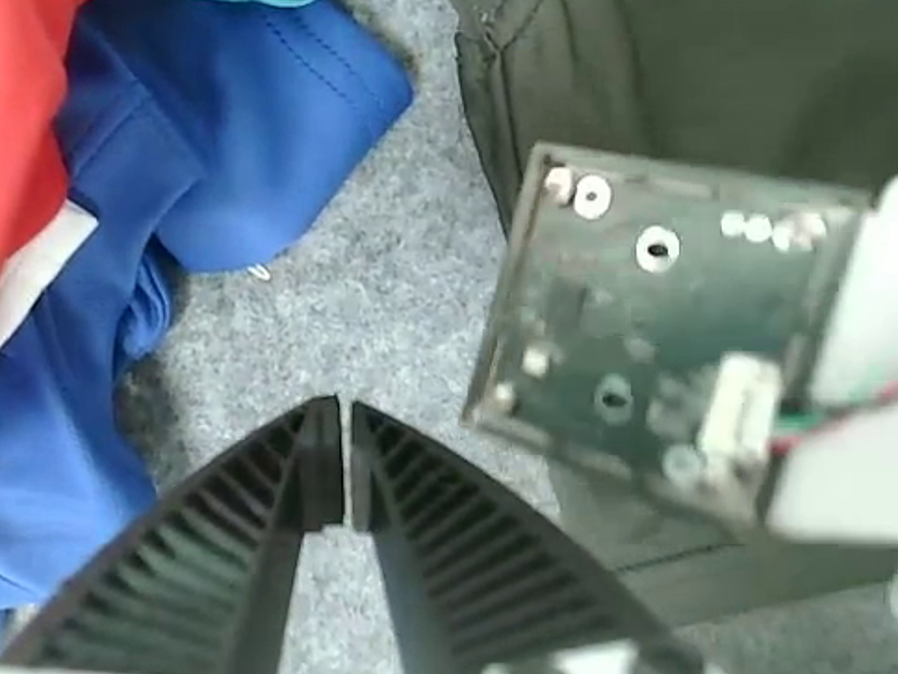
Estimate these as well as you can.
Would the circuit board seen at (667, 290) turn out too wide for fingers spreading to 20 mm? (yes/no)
Yes

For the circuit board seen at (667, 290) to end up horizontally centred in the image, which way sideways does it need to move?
Left

